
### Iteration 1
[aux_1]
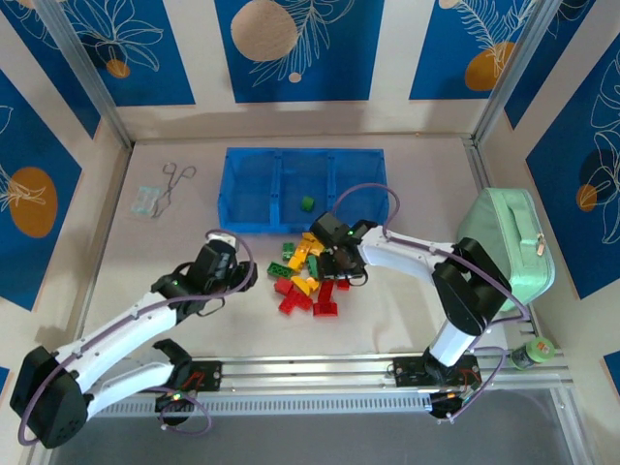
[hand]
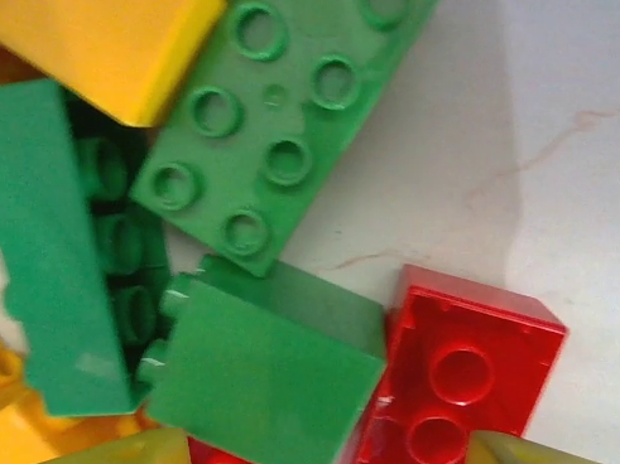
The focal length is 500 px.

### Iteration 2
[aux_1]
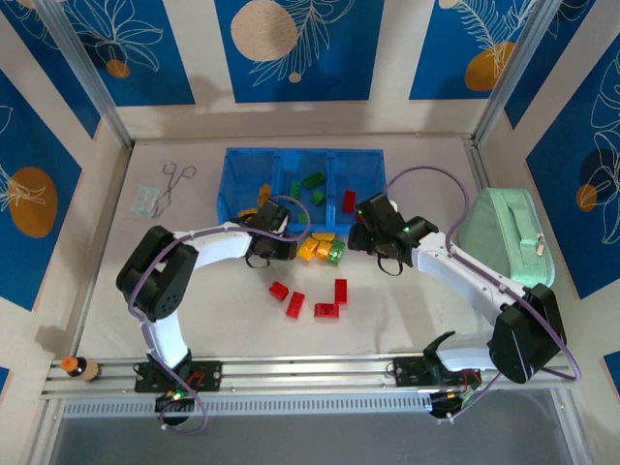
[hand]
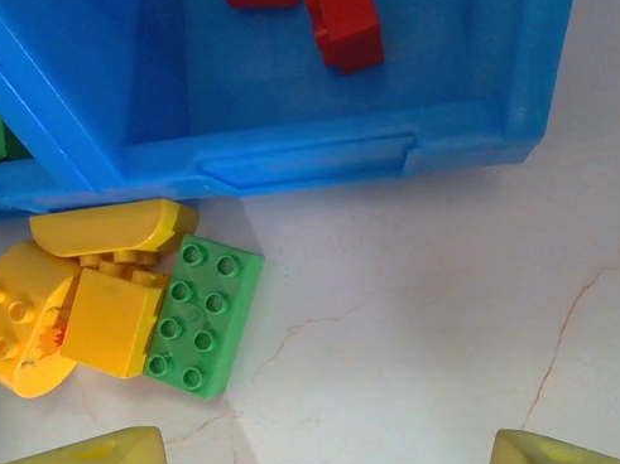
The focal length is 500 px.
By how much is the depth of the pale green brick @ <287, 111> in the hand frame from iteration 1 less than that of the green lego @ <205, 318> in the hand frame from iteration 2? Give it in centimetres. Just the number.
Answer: 11.7
